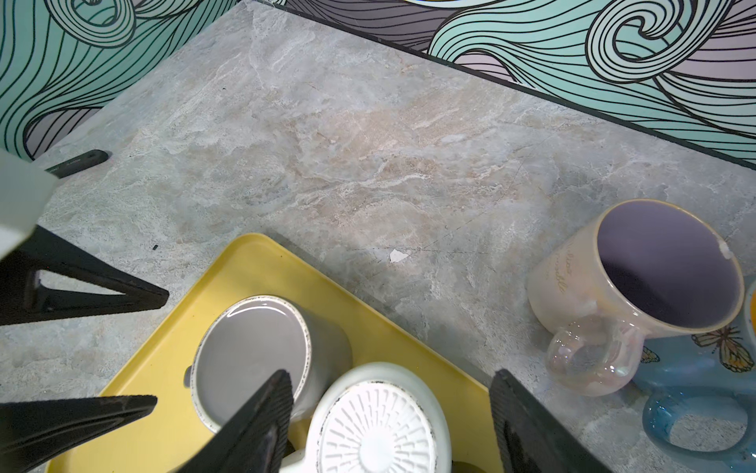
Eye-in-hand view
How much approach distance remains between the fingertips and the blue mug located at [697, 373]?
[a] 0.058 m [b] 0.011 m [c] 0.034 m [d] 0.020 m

[a] 0.058 m

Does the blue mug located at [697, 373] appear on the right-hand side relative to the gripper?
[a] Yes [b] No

[a] Yes

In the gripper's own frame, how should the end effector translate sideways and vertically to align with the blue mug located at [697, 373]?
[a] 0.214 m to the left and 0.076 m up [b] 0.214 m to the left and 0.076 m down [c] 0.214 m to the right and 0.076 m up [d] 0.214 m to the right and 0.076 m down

[d] 0.214 m to the right and 0.076 m down

